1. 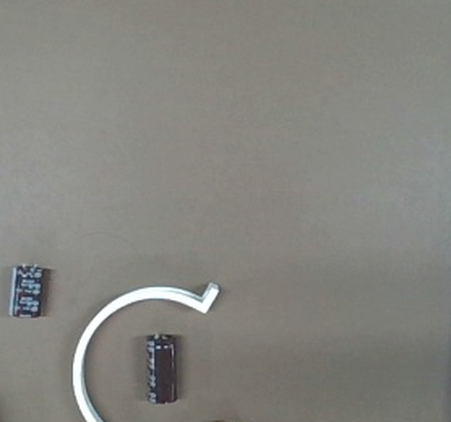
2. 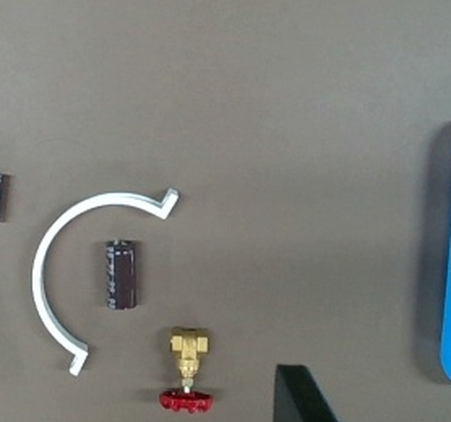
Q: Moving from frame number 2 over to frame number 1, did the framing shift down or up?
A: Up.
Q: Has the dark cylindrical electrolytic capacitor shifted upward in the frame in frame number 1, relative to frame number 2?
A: No.
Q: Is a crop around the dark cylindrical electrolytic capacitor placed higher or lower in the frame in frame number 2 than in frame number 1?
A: Higher.
